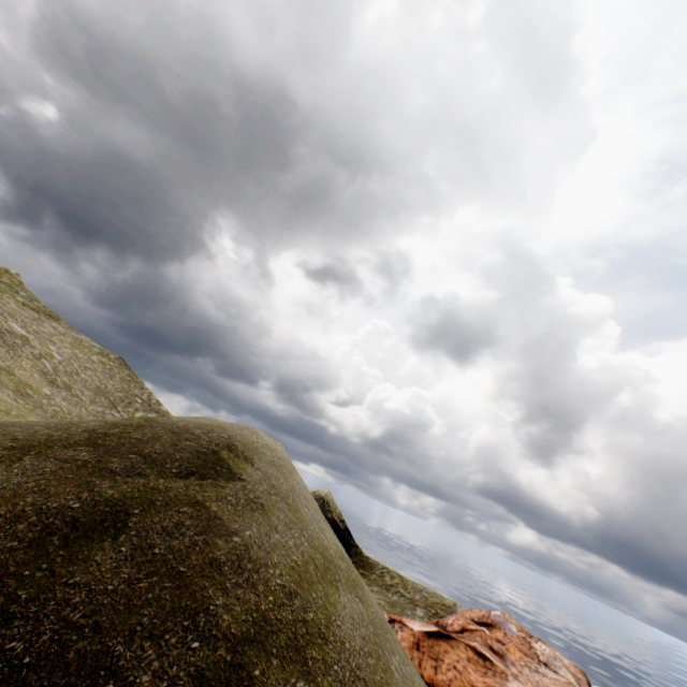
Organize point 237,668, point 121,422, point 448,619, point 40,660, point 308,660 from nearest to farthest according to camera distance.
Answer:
1. point 40,660
2. point 237,668
3. point 308,660
4. point 121,422
5. point 448,619

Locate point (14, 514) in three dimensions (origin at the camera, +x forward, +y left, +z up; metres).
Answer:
(5.24, 5.02, -2.61)

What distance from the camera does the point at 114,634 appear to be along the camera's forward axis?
4129 millimetres

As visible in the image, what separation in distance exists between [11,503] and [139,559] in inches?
92.0

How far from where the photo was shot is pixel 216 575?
5281 mm

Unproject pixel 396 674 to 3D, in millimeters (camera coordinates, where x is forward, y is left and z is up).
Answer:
(6754, -1045, -6511)

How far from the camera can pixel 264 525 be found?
22.0 ft

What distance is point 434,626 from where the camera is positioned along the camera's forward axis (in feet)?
53.6

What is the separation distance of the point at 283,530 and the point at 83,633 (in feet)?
11.5

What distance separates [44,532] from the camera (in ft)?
16.7

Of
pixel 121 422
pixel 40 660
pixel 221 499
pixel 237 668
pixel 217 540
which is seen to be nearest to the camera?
pixel 40 660

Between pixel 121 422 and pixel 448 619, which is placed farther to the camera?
pixel 448 619

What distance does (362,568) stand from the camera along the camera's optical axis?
25.9 meters

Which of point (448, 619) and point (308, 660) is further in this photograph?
point (448, 619)

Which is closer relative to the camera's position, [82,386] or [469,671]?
[469,671]

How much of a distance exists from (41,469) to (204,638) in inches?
178

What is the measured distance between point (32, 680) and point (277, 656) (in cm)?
278

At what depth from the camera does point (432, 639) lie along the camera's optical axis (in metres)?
13.5

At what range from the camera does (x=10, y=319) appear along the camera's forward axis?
2688cm

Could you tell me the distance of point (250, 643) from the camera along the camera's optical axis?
4.73 meters

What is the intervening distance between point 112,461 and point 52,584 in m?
2.74

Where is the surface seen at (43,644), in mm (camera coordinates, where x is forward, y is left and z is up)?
(3859, 3371, -3383)

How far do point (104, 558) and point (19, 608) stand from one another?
941 mm
